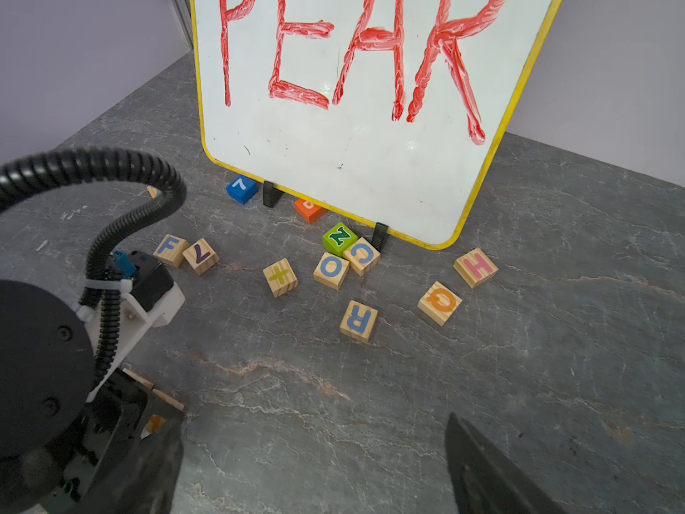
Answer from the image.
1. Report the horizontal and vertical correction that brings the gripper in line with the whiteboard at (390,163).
77 mm to the right; 36 mm up
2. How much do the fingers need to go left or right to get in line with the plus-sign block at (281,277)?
36 mm to the left
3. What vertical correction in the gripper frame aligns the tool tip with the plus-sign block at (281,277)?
71 mm down
